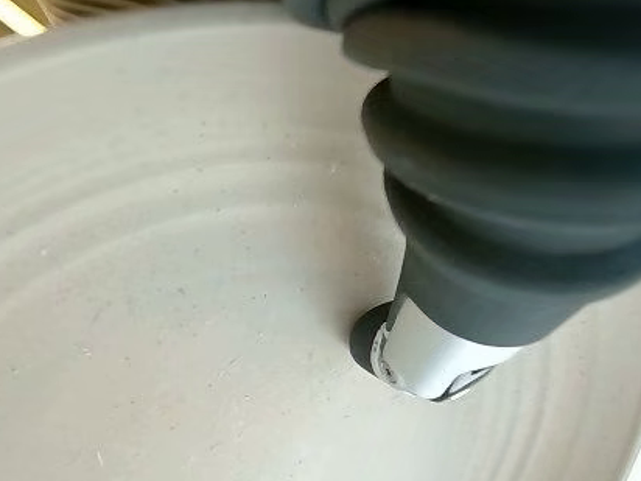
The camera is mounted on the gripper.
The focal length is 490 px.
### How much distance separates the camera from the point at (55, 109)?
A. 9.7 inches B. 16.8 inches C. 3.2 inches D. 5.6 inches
C

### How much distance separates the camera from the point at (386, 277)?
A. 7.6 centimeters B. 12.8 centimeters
B

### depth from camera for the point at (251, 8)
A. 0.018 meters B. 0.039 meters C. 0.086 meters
C

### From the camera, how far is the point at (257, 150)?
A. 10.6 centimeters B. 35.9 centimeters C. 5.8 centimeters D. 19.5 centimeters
A

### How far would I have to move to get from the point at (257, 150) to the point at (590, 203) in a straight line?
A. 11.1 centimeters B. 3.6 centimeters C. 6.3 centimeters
C

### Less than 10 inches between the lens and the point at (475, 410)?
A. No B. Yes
B

